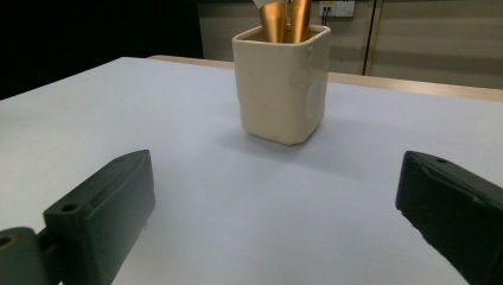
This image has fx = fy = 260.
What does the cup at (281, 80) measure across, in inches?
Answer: 3.8 in.
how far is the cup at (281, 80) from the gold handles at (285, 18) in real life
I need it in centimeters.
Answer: 8.5 cm.
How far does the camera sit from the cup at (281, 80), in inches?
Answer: 9.2 in.
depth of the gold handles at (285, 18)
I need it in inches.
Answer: 10.7 in.
